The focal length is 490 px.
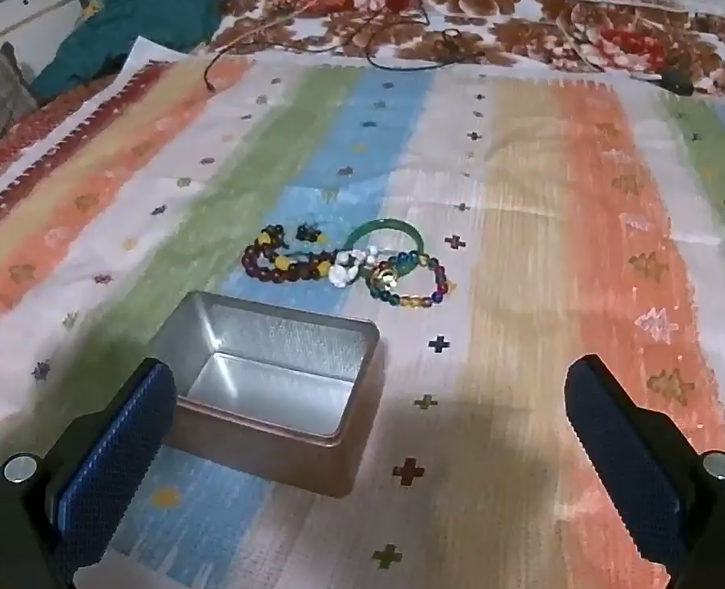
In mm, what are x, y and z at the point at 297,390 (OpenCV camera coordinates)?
(-47, 71, 354)

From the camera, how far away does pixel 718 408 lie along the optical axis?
298mm

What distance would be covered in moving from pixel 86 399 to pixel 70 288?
150mm

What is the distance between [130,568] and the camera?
0.240m

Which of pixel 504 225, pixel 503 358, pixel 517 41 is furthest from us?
pixel 517 41

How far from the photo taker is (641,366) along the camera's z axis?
1.116 ft

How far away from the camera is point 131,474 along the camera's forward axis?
0.293 feet

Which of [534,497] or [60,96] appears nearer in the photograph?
[534,497]

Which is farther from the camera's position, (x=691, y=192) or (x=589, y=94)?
(x=589, y=94)

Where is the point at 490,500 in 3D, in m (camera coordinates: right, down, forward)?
(0.077, 0.128, 0.278)

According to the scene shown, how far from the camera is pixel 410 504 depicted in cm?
27.9

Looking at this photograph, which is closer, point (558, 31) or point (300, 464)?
point (300, 464)

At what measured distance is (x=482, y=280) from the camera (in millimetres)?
419

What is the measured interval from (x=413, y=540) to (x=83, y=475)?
0.757 feet

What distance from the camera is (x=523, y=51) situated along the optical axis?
796 mm

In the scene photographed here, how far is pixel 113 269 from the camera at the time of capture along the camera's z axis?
46.0 cm

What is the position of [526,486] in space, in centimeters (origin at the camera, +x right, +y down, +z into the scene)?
(10.2, 12.5, 28.5)

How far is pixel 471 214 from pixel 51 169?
0.617 metres

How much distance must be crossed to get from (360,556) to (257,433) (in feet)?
0.302

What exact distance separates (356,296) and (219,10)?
38.60 inches

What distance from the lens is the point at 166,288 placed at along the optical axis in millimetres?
436

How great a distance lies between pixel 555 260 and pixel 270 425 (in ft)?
0.980

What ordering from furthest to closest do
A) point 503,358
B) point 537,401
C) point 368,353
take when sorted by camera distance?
1. point 503,358
2. point 537,401
3. point 368,353
